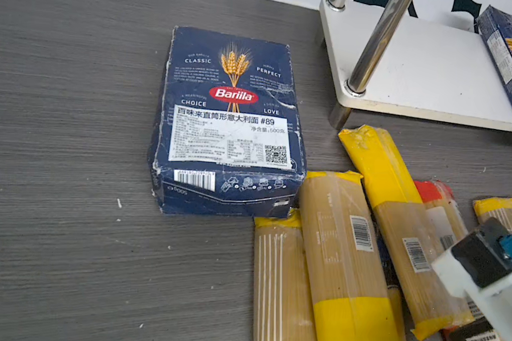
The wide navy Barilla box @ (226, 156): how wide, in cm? 14.4
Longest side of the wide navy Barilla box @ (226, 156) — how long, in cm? 20.4
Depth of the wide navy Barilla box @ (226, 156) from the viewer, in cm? 32.4
